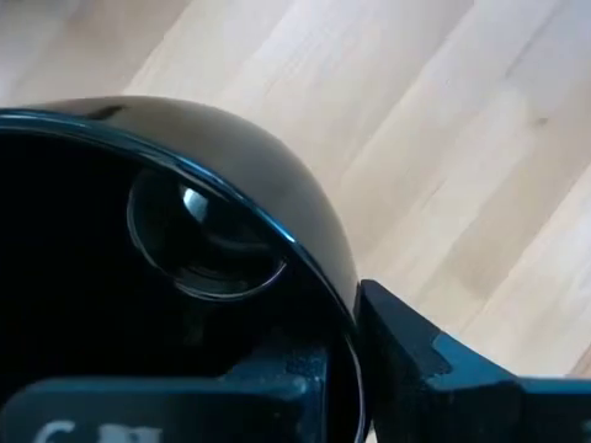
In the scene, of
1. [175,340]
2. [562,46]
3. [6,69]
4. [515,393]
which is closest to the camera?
[515,393]

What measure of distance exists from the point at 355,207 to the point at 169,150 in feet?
0.688

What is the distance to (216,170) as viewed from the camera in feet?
0.220

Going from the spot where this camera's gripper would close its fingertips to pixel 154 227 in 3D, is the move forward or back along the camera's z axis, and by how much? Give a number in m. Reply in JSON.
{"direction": "forward", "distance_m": 0.050}

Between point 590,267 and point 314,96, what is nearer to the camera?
point 314,96

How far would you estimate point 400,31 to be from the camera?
0.260 metres

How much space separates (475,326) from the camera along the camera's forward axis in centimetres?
28.4

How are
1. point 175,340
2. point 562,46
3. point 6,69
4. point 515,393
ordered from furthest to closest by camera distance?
point 562,46 > point 6,69 > point 175,340 > point 515,393

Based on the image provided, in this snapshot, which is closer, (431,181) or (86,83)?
(86,83)

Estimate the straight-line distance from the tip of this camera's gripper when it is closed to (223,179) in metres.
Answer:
0.056

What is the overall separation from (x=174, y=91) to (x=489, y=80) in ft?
0.688

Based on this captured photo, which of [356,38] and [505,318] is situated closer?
[356,38]

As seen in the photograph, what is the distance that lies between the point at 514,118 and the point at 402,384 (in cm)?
26.8

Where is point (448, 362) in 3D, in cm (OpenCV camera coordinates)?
(2.4, 2.2, 6.2)

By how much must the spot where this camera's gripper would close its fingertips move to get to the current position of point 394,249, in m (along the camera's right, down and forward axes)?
(0.055, -0.001, 0.162)

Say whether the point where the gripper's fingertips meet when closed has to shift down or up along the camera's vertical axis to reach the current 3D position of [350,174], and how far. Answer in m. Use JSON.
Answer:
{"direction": "up", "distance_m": 0.051}

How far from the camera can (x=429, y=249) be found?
274 mm

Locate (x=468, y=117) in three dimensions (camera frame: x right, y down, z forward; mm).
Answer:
(119, -71, 270)

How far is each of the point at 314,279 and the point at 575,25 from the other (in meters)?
0.318

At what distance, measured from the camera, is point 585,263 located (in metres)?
0.291

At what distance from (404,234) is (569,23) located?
0.189m

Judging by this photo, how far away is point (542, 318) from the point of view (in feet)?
0.952

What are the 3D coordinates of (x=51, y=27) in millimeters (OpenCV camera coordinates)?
(-143, -114, 235)

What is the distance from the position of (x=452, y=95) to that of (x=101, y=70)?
0.736 feet

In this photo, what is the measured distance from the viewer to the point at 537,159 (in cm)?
27.9

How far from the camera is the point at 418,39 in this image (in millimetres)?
262

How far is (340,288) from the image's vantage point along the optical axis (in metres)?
0.076
